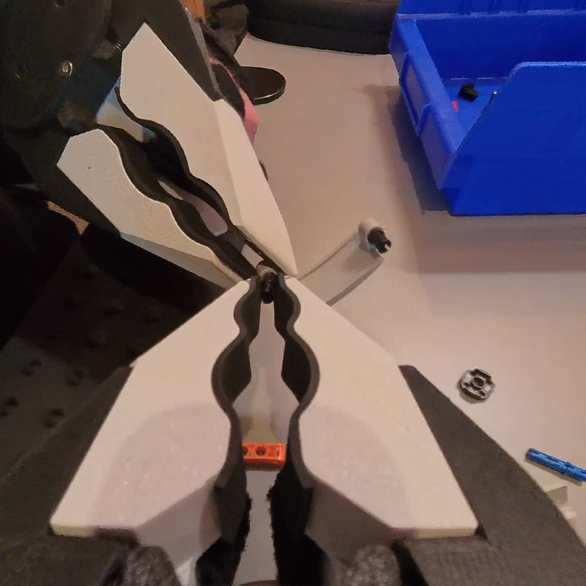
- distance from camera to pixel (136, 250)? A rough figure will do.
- It's 10 inches away.
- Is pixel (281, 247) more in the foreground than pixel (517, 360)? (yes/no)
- yes
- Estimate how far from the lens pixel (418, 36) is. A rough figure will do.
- Looks like 15 inches.
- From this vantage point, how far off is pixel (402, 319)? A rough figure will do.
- Roughly 10 inches from the viewpoint.
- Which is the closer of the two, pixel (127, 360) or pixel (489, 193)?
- Pixel (127, 360).
